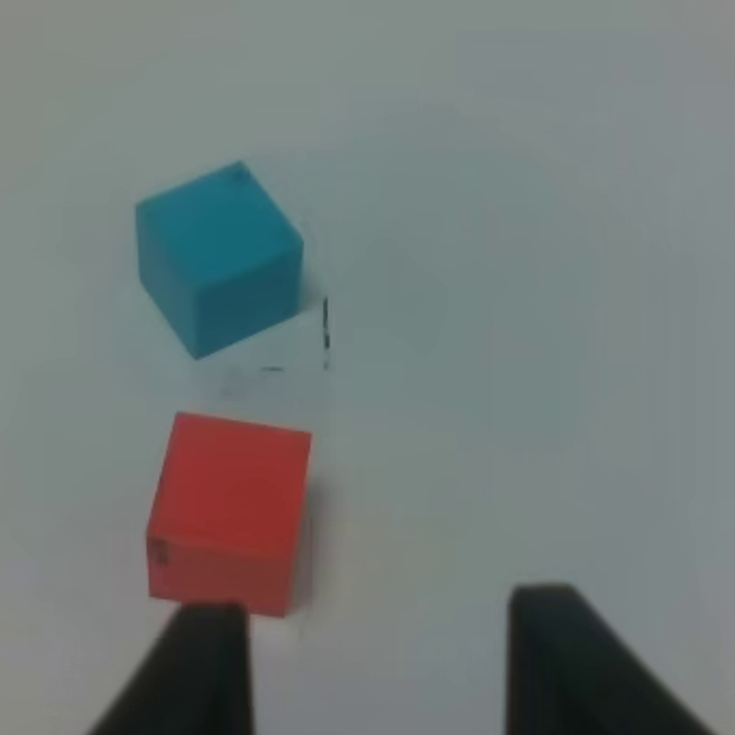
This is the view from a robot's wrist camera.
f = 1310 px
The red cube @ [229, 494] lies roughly 24.6 centimeters from the fingertips.
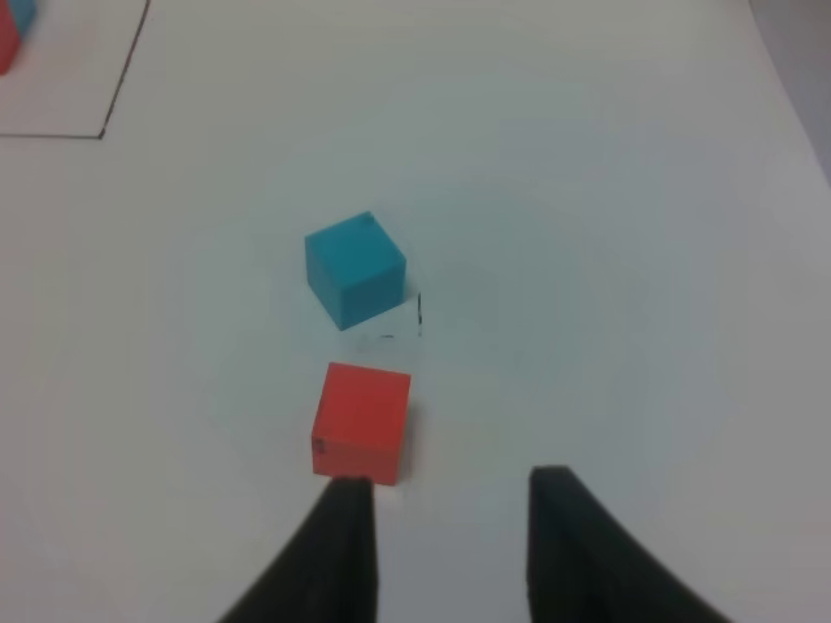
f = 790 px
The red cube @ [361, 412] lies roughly 24.6 centimeters from the fingertips.
